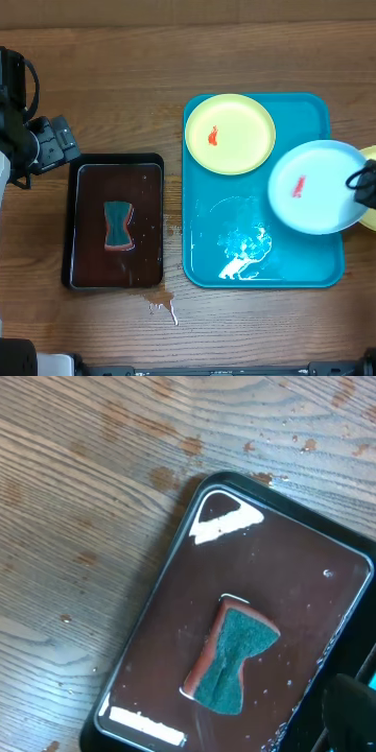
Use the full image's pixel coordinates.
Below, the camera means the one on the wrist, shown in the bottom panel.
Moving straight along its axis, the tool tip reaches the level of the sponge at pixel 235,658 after 15.8 centimeters.
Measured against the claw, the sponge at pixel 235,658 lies right.
